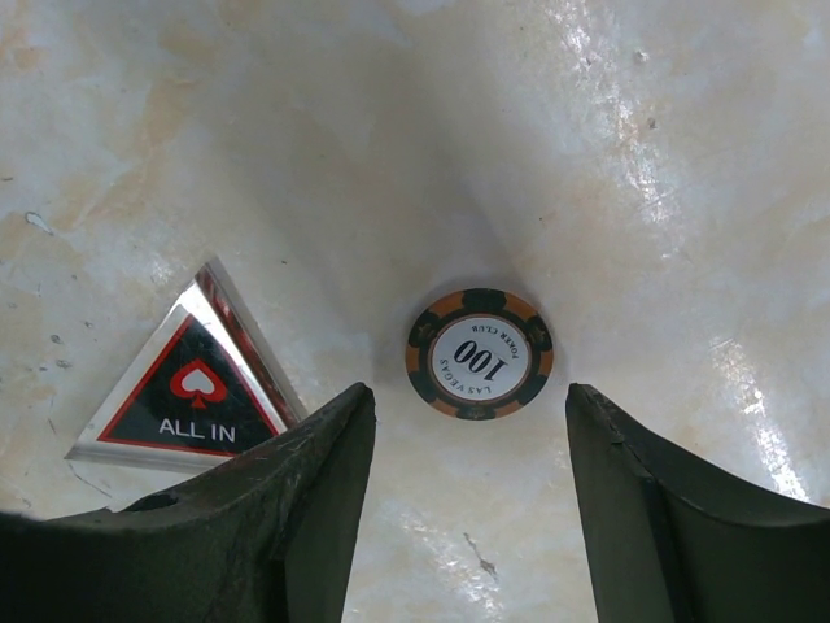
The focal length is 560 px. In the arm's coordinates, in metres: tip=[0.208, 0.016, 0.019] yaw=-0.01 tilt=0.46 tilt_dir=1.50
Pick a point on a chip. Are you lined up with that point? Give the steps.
Chip: pixel (477, 340)
Where the gripper would land: (472, 380)
Offset right in the image ≈ 0.001 m
Offset up in the image ≈ 0.012 m
Image right, in the arm's axes = (cos(yaw), sin(yaw)) = (cos(-0.01), sin(-0.01)) = (1.000, -0.010)
Image up, in the arm's axes = (-sin(yaw), cos(yaw)) = (0.010, 1.000)
Move = offset right × image right + offset up × image up = 0.001 × (1.000, -0.010) + 0.012 × (0.010, 1.000) = (0.001, 0.012) m
Target = tip + move = (0.208, 0.016) + (0.001, 0.012) = (0.209, 0.028) m
Length of the move = √(0.001² + 0.012²) = 0.012 m
Lined up (within 0.02 m)? 0.012 < 0.02, so yes
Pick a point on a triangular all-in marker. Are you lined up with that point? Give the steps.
Triangular all-in marker: pixel (195, 405)
Where the gripper would land: (472, 380)
Offset right in the image ≈ -0.076 m
Offset up in the image ≈ -0.006 m
Image right, in the arm's axes = (cos(yaw), sin(yaw)) = (cos(-0.01), sin(-0.01)) = (1.000, -0.010)
Image up, in the arm's axes = (-sin(yaw), cos(yaw)) = (0.010, 1.000)
Move = offset right × image right + offset up × image up = -0.076 × (1.000, -0.010) + (-0.006) × (0.010, 1.000) = (-0.076, -0.005) m
Target = tip + move = (0.208, 0.016) + (-0.076, -0.005) = (0.132, 0.011) m
Length of the move = √((-0.076)² + (-0.005)²) = 0.076 m
Lined up (within 0.02 m)? 0.076 ≥ 0.02, so no
